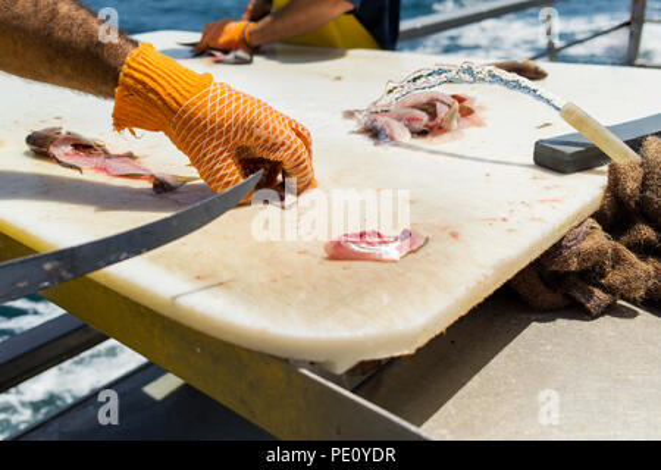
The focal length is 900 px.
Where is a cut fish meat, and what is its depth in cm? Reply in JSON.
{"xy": [375, 246], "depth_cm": 77.3}
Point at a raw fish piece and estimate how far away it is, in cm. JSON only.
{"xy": [97, 157], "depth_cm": 97.1}
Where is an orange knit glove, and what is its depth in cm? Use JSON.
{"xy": [212, 122], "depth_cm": 83.5}
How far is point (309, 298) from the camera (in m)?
0.718
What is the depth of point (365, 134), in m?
1.075
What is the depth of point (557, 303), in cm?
89.5
